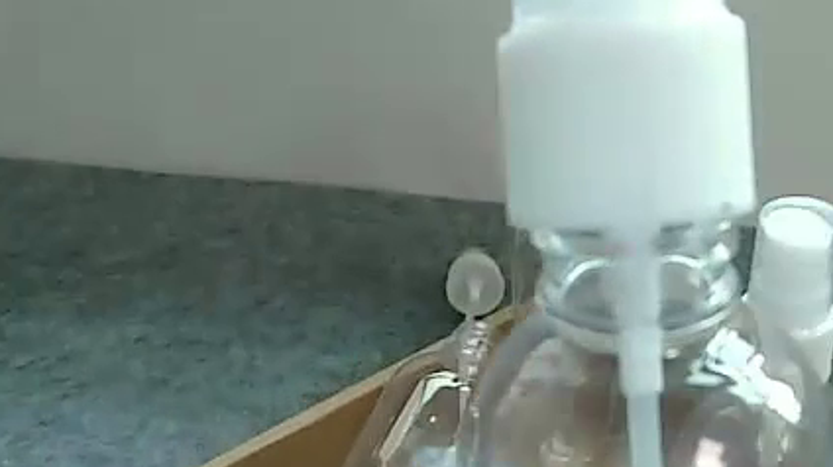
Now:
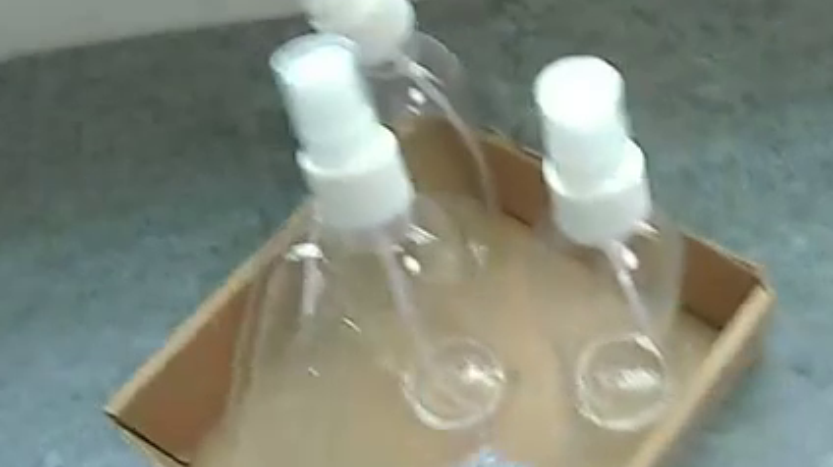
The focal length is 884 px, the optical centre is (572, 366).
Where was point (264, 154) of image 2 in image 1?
[402, 303]
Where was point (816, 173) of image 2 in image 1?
out of view
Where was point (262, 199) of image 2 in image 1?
[389, 340]
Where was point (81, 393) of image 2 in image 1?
out of view
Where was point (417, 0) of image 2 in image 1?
hidden
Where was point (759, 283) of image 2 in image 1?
out of view
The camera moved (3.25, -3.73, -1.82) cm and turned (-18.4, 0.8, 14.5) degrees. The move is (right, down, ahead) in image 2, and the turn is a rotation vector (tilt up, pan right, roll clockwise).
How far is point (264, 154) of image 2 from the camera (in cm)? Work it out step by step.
In image 1: (402, 303)
Lens distortion: small
With the camera's turn undone = (402, 303) rotated by (18.4, -0.8, -14.5) degrees = (328, 55)
Disparity in y = 55 − 154 = -99 px
Pixels from centre = 55 − 366 = -311 px
Depth = (focal length × move down − pixels from centre × move ahead) / disparity = (884 × (-3.73) − (-311) × (-1.82)) / (-99) = (-3297.32 − 566.02) / (-99) = -3863.34 / (-99) = 39.0 cm
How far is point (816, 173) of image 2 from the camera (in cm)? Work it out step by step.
In image 1: out of view, so can't triangulate
Estimated depth ≈ 33.7 cm
